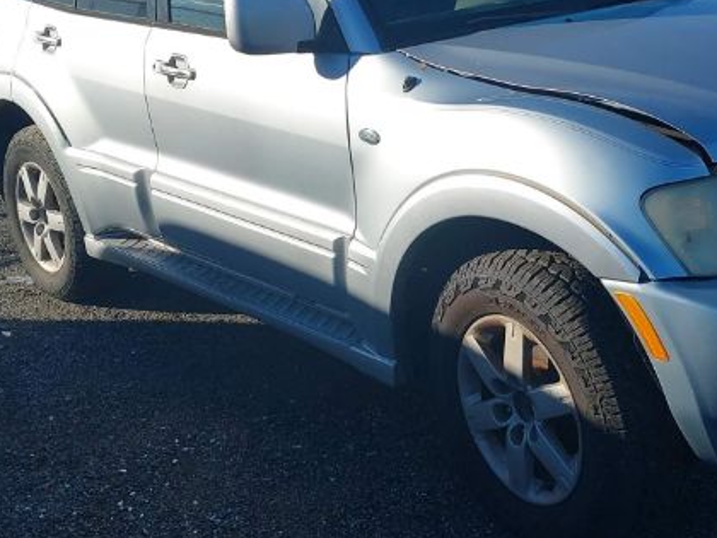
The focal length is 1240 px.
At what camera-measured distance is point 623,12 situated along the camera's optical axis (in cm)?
388

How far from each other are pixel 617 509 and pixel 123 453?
1857mm

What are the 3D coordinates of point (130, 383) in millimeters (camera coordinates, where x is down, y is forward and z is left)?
(437, 4862, 873)

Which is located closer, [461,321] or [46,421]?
[461,321]

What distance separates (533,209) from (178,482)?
1.65 m

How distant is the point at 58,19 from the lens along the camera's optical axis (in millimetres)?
5088

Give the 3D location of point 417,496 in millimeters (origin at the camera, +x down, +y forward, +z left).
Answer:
(686, 3788, -181)

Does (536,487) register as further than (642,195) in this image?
Yes

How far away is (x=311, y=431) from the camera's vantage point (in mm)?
4290

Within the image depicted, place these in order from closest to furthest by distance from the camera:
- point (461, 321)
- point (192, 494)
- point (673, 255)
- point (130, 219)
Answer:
1. point (673, 255)
2. point (461, 321)
3. point (192, 494)
4. point (130, 219)

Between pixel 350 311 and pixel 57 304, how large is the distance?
246 cm

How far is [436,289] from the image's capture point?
358 cm

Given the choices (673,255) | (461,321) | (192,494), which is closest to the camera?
(673,255)

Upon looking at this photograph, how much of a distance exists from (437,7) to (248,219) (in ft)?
3.10

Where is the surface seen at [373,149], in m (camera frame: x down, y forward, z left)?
(-0.35, 3.56, -0.04)

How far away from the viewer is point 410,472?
394 centimetres

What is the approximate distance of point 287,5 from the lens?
361cm

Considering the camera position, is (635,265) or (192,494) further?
(192,494)

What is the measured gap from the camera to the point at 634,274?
2.83m

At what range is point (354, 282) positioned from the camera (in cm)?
374

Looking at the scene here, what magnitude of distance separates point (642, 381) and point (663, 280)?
0.33 metres

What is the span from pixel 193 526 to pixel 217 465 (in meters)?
0.39

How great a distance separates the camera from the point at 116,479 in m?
4.11
